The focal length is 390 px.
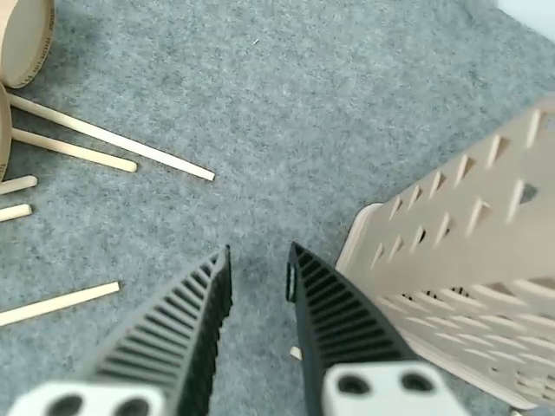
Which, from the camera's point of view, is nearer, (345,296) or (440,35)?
(345,296)

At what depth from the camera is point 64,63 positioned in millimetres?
191

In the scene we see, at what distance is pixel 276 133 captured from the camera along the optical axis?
0.209 m

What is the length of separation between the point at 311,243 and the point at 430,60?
0.132 metres

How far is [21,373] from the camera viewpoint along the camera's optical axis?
168 millimetres

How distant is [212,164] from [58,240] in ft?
0.258

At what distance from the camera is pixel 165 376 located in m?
0.081

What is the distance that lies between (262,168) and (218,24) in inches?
3.23

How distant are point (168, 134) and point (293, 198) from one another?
7.1cm

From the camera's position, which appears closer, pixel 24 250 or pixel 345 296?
pixel 345 296

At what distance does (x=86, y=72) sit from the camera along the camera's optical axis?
19.3 cm

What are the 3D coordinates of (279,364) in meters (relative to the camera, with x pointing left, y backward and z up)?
(-0.005, -0.192, -0.077)

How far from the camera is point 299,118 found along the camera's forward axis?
8.39 inches

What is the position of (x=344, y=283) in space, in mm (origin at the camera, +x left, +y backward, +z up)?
(-21, -110, -22)

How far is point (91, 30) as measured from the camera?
19.7 cm

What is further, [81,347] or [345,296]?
[81,347]

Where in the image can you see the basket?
(460,243)

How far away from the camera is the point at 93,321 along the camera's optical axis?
17.7 cm
